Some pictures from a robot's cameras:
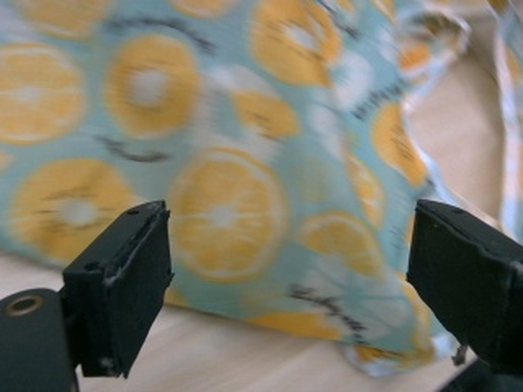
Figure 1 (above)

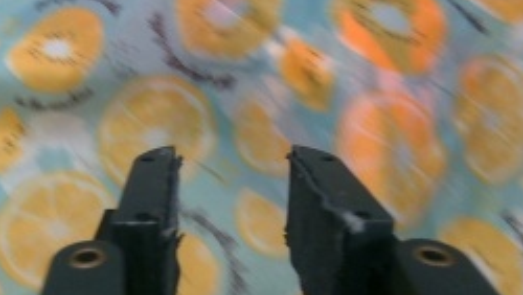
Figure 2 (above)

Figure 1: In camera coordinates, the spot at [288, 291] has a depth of 165 millimetres.
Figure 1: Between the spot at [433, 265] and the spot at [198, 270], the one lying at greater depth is the spot at [198, 270].
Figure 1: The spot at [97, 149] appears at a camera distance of 170 millimetres.
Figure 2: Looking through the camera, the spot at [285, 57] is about 189 millimetres away.
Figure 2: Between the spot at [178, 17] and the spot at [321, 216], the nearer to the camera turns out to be the spot at [321, 216].
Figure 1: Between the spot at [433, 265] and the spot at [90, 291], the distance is 78 millimetres.
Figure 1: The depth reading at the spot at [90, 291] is 65 millimetres.
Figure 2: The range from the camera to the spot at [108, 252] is 68 millimetres.
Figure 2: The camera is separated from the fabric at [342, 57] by 188 millimetres.
